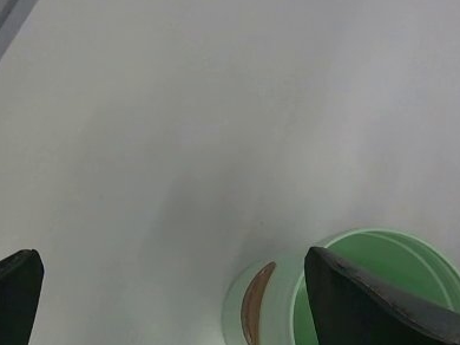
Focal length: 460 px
(1) Find the distance between the green container @ (x=269, y=325) and the camera.
[A] 51.7cm
[B] 12.8cm
[C] 25.8cm
Solution: [C]
(2) gripper axis vs the green container @ (x=269, y=325): inside 5cm?
[A] Yes
[B] No
Solution: [B]
